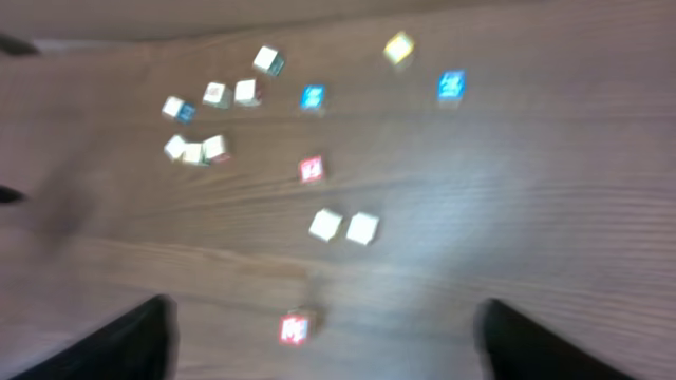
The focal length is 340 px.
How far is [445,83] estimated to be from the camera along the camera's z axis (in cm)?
44.1

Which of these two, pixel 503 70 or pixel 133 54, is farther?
pixel 133 54

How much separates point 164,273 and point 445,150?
469 millimetres

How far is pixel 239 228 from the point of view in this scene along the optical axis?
1.715 feet

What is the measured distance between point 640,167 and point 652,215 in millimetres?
56

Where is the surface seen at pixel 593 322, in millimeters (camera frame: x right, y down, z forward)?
(285, 148, 375)

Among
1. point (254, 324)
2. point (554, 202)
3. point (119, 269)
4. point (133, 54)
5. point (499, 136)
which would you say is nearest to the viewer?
point (554, 202)

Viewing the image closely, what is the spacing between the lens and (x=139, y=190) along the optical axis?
59.2cm

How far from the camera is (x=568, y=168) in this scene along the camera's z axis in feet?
1.345

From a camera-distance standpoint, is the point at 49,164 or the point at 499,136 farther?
the point at 49,164

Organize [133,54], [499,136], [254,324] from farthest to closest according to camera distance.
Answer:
1. [133,54]
2. [254,324]
3. [499,136]

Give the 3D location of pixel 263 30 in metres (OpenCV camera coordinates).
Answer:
(-0.121, -0.270, 0.581)

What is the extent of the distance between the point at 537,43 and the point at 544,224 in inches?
9.37

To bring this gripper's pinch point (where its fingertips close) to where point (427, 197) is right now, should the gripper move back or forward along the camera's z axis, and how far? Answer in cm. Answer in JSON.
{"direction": "forward", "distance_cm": 35.6}

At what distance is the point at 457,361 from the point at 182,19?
68.0 centimetres

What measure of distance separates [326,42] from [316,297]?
386mm

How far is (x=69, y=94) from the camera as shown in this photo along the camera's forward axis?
0.693m

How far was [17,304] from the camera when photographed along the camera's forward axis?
623 mm

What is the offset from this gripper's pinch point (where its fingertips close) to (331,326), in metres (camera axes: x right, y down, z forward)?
(-0.005, 0.150, 0.361)

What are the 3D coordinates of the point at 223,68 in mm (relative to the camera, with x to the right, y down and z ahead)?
(-193, -208, 590)

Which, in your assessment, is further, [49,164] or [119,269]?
[49,164]

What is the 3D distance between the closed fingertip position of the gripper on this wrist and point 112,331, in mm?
52

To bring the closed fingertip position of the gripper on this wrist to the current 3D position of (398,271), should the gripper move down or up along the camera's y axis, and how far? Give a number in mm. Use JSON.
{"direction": "down", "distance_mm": 73}

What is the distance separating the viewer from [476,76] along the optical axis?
0.462 meters

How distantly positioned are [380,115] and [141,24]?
495mm

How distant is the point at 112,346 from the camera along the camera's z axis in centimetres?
6.6

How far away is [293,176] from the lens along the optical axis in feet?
1.683
